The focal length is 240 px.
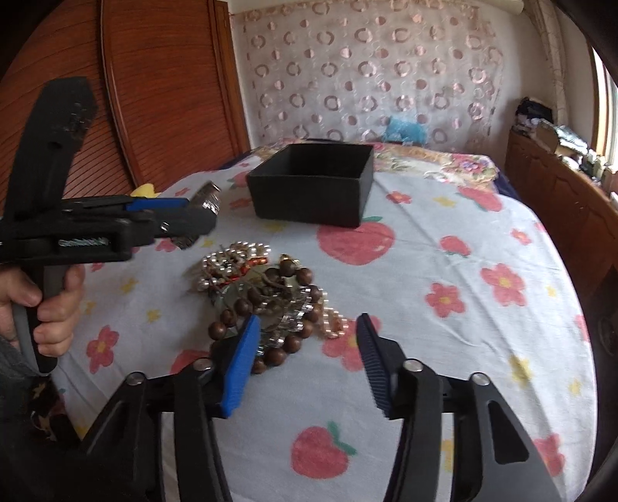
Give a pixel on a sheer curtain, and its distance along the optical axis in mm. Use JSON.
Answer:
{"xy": [371, 77], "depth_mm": 1463}

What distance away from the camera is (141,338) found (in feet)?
0.54

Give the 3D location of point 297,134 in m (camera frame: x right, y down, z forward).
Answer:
(-0.101, -1.188, 2.019)

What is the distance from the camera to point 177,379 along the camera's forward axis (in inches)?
2.52

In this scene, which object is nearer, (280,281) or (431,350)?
(431,350)

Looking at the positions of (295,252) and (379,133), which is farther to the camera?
(379,133)

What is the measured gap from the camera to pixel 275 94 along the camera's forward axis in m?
1.79

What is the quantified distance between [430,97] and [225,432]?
2.19m

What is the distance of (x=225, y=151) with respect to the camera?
121.1 cm

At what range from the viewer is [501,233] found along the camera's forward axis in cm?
21.3

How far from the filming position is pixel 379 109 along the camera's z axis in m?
1.64

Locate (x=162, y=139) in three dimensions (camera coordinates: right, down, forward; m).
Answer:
(-0.632, -0.524, 0.797)

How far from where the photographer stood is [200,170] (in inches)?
42.25

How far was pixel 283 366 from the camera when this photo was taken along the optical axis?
0.14 metres

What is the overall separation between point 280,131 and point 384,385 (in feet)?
7.78

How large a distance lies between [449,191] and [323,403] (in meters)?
0.32

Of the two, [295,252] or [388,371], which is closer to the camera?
[388,371]

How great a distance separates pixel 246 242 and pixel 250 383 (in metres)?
0.13
